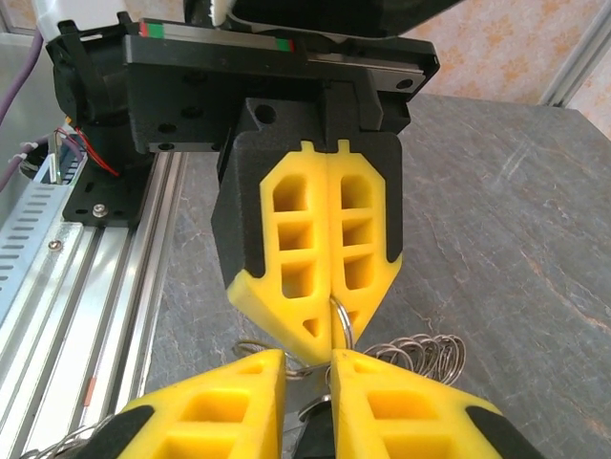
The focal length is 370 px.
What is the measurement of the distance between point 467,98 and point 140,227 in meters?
0.59

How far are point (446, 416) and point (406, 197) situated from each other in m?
0.42

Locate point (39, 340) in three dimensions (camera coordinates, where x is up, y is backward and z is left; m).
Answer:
(-0.088, -0.283, 0.207)

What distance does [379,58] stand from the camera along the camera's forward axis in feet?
0.42

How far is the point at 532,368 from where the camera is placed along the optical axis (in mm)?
330

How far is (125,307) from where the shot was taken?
31.3cm

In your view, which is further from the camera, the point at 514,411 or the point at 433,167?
the point at 433,167

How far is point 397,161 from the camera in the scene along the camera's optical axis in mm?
119

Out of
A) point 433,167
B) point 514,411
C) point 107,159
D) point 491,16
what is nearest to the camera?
point 514,411

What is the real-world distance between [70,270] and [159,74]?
0.977ft

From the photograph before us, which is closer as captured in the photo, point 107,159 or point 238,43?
point 238,43

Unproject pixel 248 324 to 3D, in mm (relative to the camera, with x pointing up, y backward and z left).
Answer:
(-83, -317, 52)

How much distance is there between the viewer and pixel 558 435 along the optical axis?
11.57 inches

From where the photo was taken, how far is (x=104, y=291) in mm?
319

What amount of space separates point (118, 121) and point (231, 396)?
0.35 m

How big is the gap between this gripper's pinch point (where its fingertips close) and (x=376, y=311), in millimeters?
264

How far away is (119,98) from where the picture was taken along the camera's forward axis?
33.2cm

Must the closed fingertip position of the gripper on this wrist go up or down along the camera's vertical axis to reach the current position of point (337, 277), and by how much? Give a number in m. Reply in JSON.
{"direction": "up", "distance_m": 0.020}

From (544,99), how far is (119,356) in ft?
2.92

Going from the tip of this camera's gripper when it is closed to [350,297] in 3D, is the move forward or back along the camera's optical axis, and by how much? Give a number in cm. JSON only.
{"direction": "forward", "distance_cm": 1.8}

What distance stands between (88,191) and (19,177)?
79 millimetres

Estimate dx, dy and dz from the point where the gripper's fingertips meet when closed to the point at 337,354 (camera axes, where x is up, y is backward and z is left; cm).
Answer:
(0.6, 0.7, -0.6)

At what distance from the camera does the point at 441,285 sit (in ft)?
1.24

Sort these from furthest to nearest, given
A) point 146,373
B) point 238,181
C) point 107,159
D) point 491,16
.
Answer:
point 491,16 → point 107,159 → point 146,373 → point 238,181

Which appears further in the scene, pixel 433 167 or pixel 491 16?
pixel 491 16

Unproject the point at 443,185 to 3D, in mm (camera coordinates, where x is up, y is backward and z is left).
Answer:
(55, -492, -177)

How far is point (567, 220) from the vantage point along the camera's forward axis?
48.2cm
